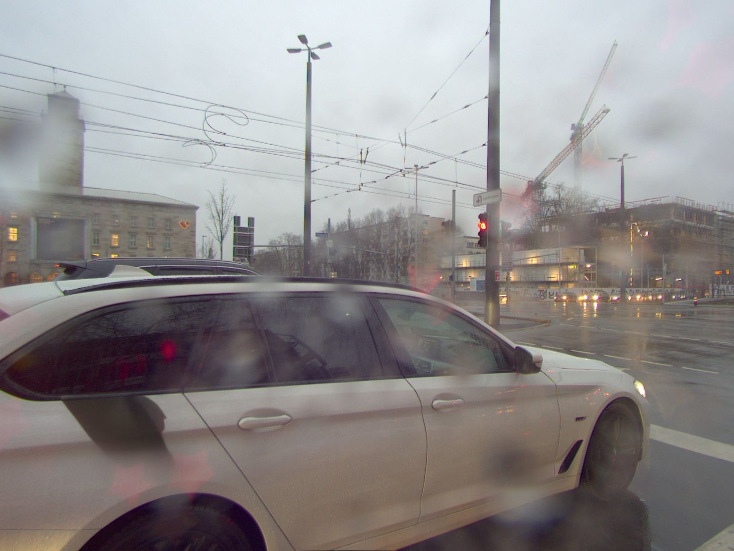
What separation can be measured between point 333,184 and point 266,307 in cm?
2153

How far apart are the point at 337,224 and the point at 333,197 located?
1365 millimetres

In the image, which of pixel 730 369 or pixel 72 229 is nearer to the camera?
pixel 730 369

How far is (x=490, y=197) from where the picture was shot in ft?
48.1

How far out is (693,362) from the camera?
8197 mm

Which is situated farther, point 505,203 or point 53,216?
point 53,216

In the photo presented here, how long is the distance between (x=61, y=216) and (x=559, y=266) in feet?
231

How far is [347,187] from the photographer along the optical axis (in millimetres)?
23109

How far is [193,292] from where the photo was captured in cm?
192

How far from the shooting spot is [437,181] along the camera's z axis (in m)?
15.0

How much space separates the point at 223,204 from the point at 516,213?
13833 mm

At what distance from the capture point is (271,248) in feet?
7.14

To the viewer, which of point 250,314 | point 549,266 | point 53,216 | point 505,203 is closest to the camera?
point 250,314

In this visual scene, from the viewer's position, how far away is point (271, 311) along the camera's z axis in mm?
2190

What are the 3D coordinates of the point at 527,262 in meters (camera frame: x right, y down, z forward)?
(28.40, -2.19, 80.82)

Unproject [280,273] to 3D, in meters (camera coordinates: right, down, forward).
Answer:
(-0.49, -0.01, 2.53)

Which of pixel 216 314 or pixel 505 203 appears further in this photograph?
pixel 505 203

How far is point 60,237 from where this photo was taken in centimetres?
4585

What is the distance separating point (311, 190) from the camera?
2303 centimetres

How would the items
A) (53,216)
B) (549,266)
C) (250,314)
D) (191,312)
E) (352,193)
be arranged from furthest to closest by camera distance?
1. (549,266)
2. (53,216)
3. (352,193)
4. (250,314)
5. (191,312)

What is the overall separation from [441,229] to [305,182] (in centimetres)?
922

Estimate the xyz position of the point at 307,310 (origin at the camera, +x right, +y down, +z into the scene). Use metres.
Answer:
(-0.31, 0.17, 2.31)

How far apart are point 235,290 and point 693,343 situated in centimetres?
1219
